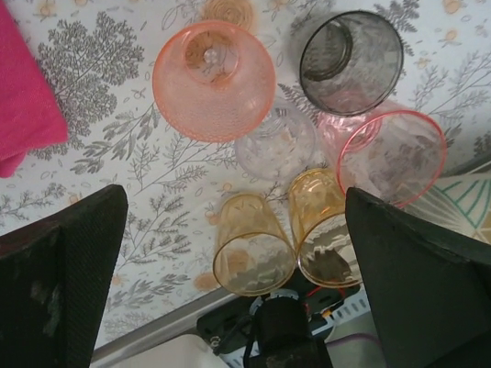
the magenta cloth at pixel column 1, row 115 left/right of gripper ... left
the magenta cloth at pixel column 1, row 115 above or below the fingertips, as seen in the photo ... above
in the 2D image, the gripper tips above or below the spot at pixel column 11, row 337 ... above
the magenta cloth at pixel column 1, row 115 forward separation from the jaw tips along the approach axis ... 12.2 centimeters
